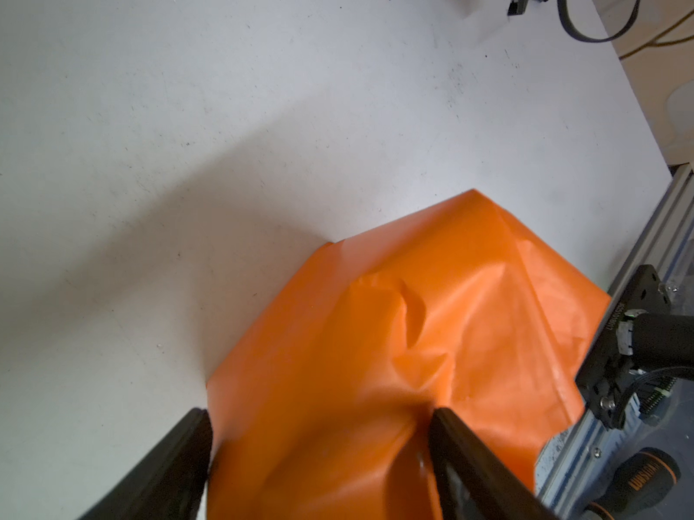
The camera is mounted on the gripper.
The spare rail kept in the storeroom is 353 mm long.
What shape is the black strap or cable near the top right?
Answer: It bends round in a U-shaped curve.
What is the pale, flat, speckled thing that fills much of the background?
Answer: A tabletop or work surface
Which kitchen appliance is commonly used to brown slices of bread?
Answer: A toaster
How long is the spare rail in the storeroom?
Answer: 353 mm
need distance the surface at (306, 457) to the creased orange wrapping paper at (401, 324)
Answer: approximately 0.043 m
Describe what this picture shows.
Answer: A crumpled orange sheet sits between two dark gripper fingers above a pale, speckled tabletop, with metal framing and a tool handle off to the right.
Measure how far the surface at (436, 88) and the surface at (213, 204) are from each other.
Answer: approximately 0.229 m
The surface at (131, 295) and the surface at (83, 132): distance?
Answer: approximately 0.095 m
